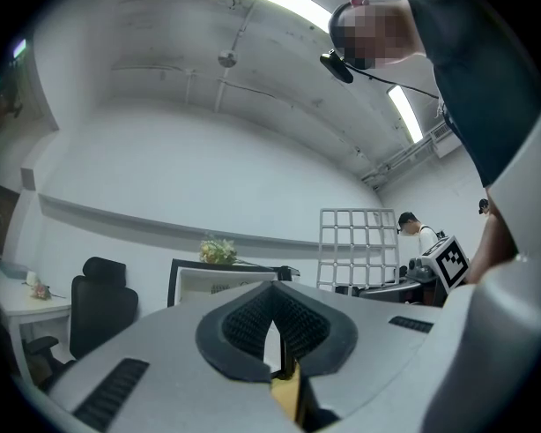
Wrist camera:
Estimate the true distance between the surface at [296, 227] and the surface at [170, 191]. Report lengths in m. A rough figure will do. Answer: Close to 1.1m.
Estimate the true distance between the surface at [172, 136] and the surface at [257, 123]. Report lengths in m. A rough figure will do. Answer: Close to 1.2m.
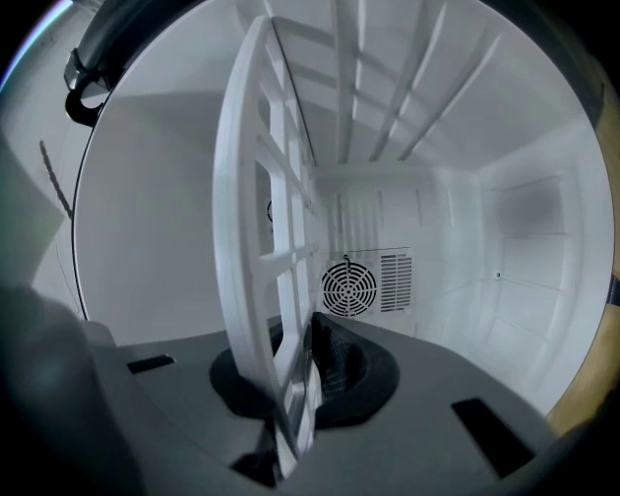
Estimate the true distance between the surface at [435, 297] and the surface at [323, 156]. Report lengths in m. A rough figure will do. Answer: Close to 0.3m.
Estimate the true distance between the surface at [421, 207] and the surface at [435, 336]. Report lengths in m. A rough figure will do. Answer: Close to 0.2m.
